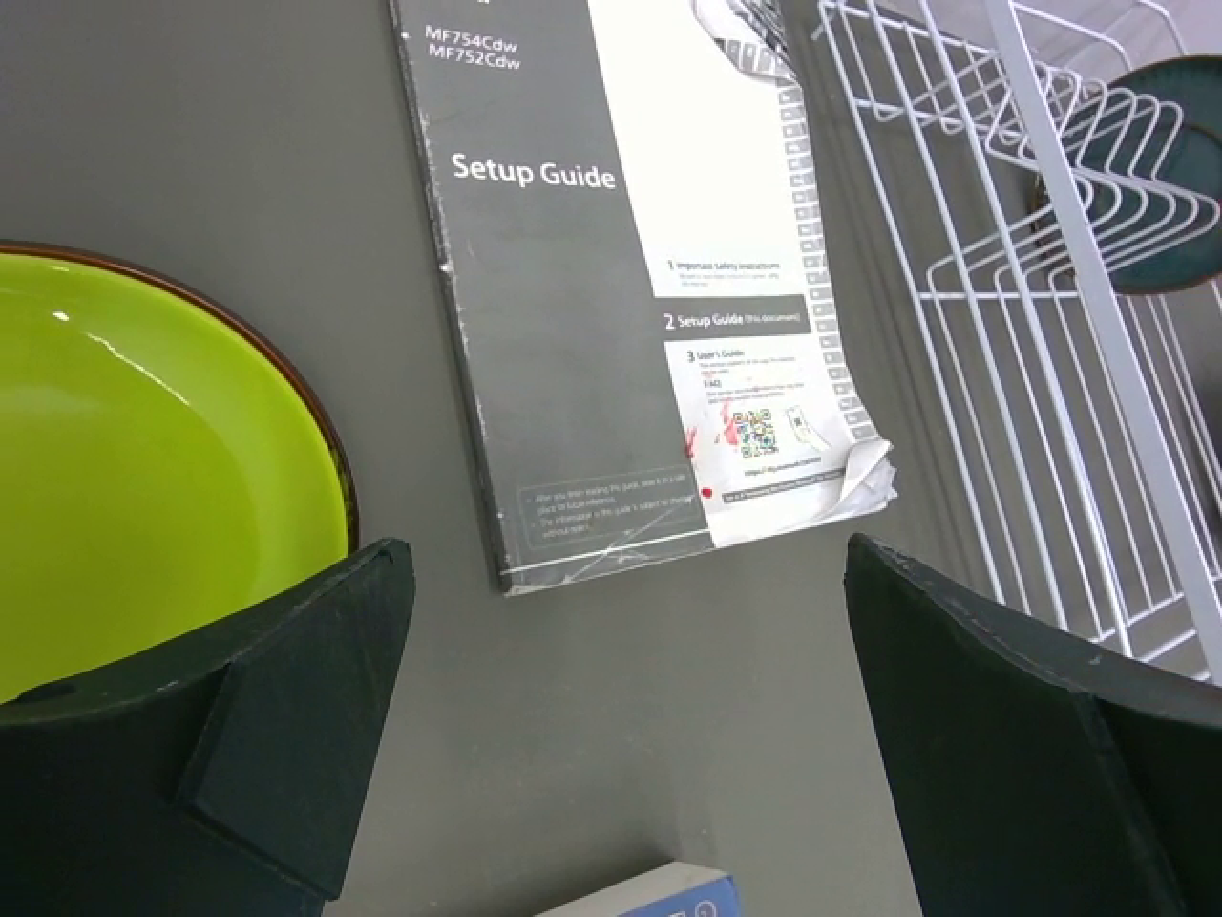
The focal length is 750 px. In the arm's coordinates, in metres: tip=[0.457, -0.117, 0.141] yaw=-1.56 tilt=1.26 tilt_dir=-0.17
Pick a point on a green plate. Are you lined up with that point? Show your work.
Green plate: pixel (176, 478)
Going straight down, the gripper lands at: (453, 620)
Gap right in the picture ≈ -0.088 m
Gap up in the picture ≈ 0.033 m
Picture right, in the arm's axes = (cos(yaw), sin(yaw)) = (cos(-1.56), sin(-1.56)) = (0.011, -1.000)
Picture up, in the arm's axes = (-sin(yaw), cos(yaw)) = (1.000, 0.011)
Move = gap right × picture right + gap up × picture up = -0.088 × (0.011, -1.000) + 0.033 × (1.000, 0.011) = (0.032, 0.088) m
Target = tip + move = (0.457, -0.117) + (0.032, 0.088) = (0.489, -0.029) m
Distance to move = √(0.032² + 0.088²) = 0.094 m
Lined up (within 0.02 m)? 0.094 ≥ 0.02, so no
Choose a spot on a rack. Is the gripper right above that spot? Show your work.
Rack: pixel (1062, 381)
Going straight down, the gripper lands at: (453, 620)
Gap right in the picture ≈ 0.364 m
Gap up in the picture ≈ 0.167 m
Picture right, in the arm's axes = (cos(yaw), sin(yaw)) = (cos(-1.56), sin(-1.56)) = (0.011, -1.000)
Picture up, in the arm's axes = (-sin(yaw), cos(yaw)) = (1.000, 0.011)
Move = gap right × picture right + gap up × picture up = 0.364 × (0.011, -1.000) + 0.167 × (1.000, 0.011) = (0.171, -0.362) m
Target = tip + move = (0.457, -0.117) + (0.171, -0.362) = (0.628, -0.479) m
Distance to move = √(0.171² + (-0.362)²) = 0.400 m
Lined up (within 0.02 m)? 0.400 ≥ 0.02, so no
